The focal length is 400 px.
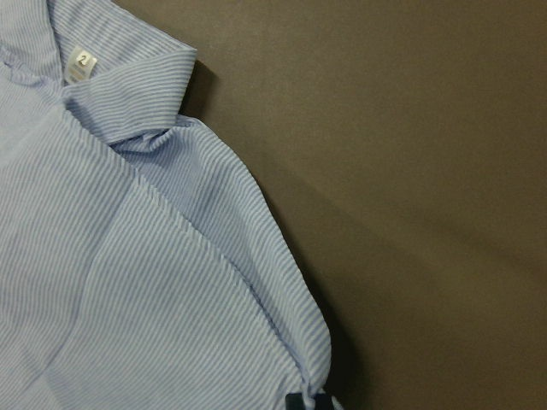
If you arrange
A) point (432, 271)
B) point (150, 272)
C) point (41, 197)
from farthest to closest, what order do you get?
point (41, 197) → point (150, 272) → point (432, 271)

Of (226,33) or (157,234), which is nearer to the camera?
(157,234)

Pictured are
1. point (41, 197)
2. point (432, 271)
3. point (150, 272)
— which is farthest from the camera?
point (41, 197)

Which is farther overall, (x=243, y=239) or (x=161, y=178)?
(x=161, y=178)

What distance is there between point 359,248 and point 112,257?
12.6cm

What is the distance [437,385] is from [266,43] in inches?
7.56

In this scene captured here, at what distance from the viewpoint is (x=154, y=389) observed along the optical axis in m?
0.196

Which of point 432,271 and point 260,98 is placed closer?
point 432,271

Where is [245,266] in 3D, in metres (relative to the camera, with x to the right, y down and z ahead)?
(-0.014, 0.032, 0.198)

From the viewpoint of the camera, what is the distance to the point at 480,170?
17.6 centimetres

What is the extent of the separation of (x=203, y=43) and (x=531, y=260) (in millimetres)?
206

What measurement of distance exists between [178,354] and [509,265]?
0.156 metres

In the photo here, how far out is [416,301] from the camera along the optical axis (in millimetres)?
176

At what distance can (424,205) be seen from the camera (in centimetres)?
18.2

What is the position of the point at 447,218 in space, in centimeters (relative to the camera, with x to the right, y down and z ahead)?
(7.8, 0.7, 17.8)

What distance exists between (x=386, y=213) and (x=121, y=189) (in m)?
0.138

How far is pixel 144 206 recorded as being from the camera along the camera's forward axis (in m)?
0.209

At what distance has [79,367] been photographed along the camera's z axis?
0.215m

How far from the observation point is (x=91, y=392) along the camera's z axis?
0.691 feet

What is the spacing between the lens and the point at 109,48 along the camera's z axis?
25.4 cm

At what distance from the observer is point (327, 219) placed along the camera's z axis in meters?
0.195

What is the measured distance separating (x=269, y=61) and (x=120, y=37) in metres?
0.104

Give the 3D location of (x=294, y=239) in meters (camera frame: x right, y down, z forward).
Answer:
(0.010, 0.018, 0.199)
